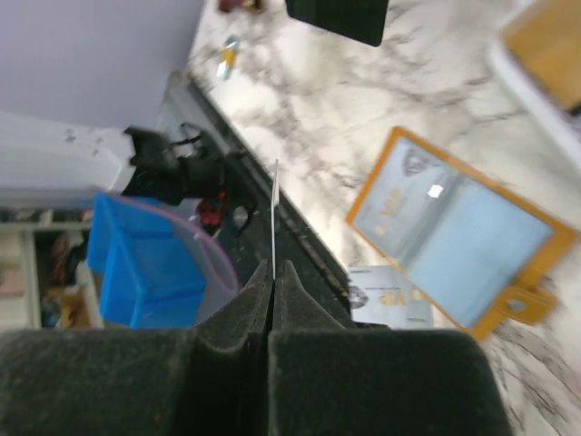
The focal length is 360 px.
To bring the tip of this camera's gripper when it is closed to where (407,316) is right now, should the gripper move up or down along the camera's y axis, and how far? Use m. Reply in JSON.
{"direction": "down", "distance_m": 0.065}

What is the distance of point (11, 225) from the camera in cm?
234.1

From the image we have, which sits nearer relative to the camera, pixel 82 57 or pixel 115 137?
pixel 115 137

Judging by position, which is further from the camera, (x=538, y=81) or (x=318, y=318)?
(x=538, y=81)

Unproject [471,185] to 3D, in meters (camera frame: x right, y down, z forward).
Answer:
(0.130, -0.025, 0.258)

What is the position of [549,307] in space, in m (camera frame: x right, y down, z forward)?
(0.164, 0.056, 0.225)

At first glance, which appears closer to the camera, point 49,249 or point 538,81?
point 538,81

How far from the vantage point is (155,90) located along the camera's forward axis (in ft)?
2.309

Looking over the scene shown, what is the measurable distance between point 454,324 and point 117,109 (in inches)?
27.34

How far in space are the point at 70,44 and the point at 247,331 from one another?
69.7cm

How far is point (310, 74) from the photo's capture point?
0.398 m

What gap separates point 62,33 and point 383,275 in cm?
62.4

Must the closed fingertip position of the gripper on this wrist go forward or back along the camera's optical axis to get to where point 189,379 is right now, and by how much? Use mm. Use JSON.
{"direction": "back", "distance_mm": 113}

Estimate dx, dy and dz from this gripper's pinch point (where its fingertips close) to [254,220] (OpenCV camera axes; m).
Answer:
(-0.046, -0.019, 0.336)

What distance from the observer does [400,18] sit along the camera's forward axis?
31.0cm

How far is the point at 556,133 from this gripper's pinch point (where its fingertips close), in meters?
0.169

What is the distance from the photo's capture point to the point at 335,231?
0.374 m

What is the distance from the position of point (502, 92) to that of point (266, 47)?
31.0cm

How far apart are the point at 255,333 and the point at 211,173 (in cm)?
46.1

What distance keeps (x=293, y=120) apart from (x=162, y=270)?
0.324m

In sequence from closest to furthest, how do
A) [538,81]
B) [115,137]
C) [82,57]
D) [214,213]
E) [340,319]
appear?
[538,81] → [340,319] → [115,137] → [214,213] → [82,57]

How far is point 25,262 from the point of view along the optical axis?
2165 mm

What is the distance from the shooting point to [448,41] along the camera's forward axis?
0.278m

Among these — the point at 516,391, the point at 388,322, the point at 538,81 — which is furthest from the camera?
the point at 388,322

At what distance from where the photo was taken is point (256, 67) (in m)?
0.478

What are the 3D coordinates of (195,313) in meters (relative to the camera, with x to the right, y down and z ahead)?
(-0.168, 0.162, 0.613)

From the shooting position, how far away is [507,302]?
218mm
